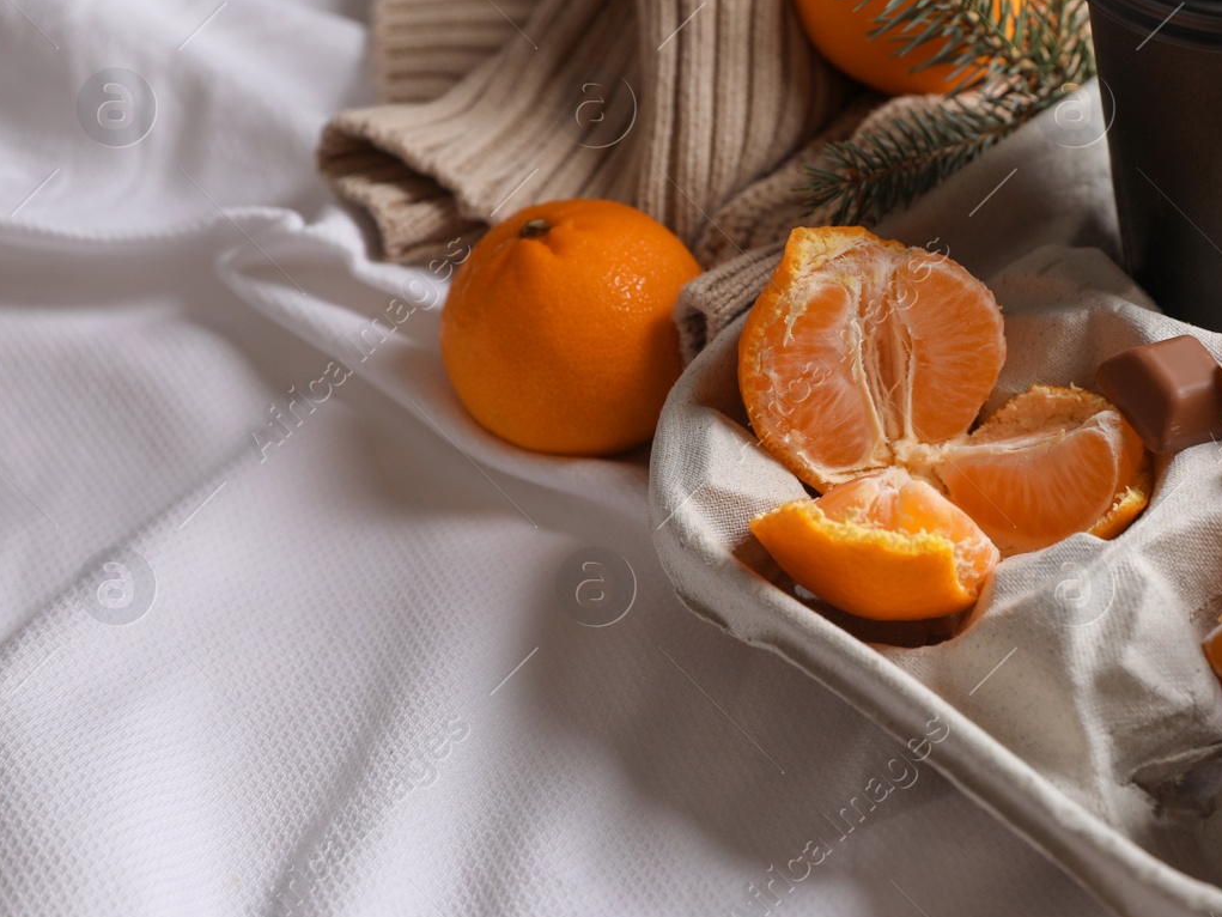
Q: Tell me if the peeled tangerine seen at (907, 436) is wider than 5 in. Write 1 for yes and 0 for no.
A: 0
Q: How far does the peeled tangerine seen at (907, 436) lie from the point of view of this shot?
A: Somewhere near 48.3 cm.
